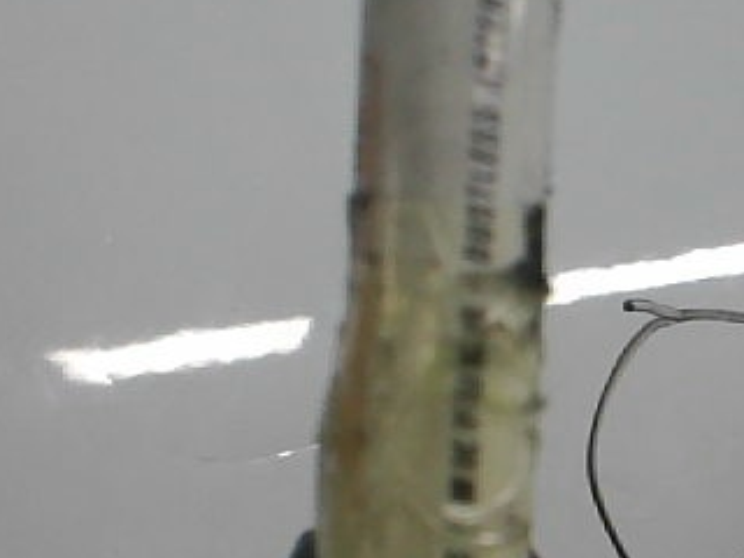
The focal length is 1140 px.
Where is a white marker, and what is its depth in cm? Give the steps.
Position in the image: (452, 249)
Edges: (342, 330), (542, 344)
Apparent size = sqrt((542 - 342)**2 + (344 - 330)**2) = 200 px
Actual size ~ 1.3 cm
Distance = focal length * actual size / apparent size = 1140 * 1.3 / 200 = 7.4 cm
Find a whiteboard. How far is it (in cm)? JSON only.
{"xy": [22, 131], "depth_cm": 30.2}
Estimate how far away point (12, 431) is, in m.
0.30
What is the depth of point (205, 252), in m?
0.32
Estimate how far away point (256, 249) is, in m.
0.33
